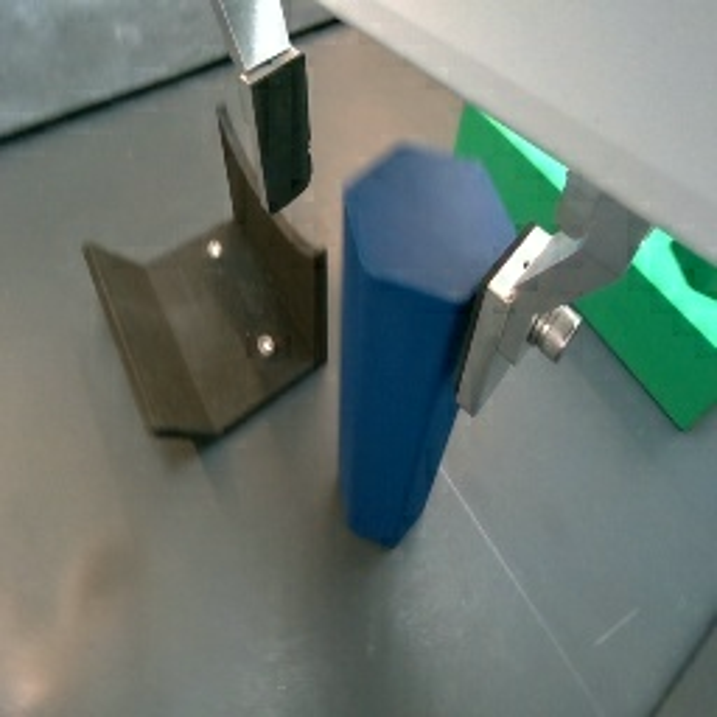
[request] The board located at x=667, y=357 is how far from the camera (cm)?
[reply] 26.1
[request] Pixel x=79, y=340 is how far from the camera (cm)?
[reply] 28.2
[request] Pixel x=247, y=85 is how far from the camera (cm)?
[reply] 14.1
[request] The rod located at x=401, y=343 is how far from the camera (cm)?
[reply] 13.1
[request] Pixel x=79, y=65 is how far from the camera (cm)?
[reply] 38.3
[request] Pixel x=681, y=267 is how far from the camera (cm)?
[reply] 29.7
